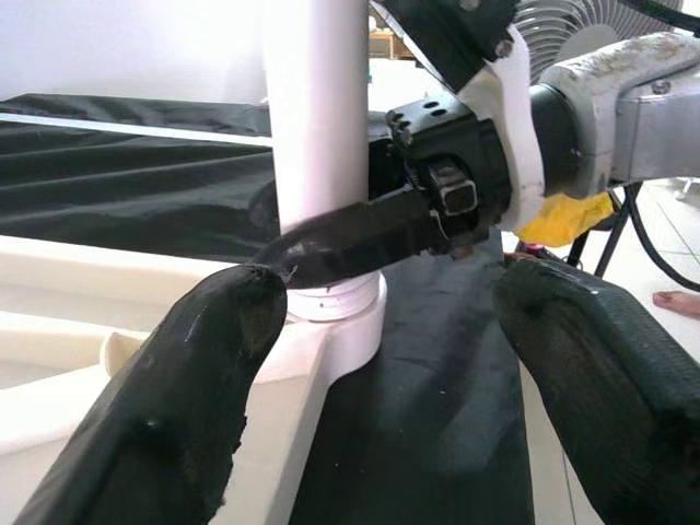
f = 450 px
pixel 361,103 depth from viewpoint:
16.5 cm
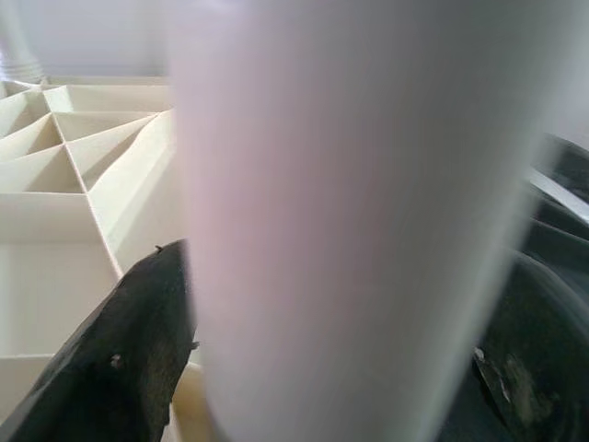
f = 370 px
pixel 115,321 depth from viewpoint:
6.1 cm
